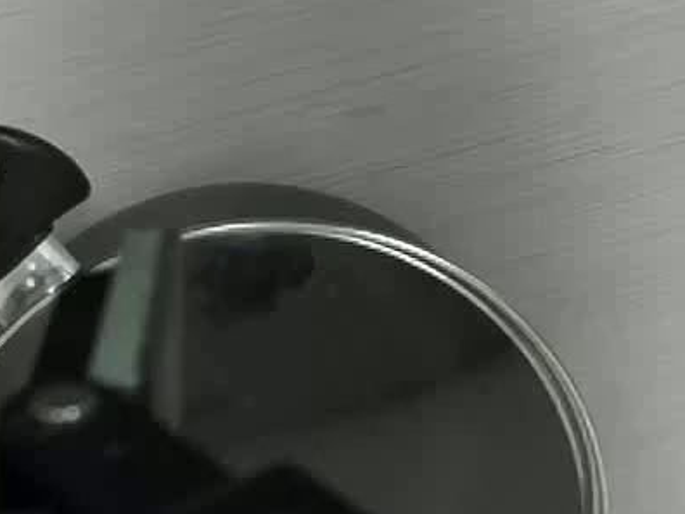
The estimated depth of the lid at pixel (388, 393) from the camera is 490 millimeters.
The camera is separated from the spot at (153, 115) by 535 millimeters.
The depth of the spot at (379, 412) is 497 millimeters.
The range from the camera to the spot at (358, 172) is 555 millimeters.
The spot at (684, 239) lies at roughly 582 millimeters from the camera.
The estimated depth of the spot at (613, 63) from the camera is 556 millimeters.
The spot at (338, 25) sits 535 millimeters from the camera.
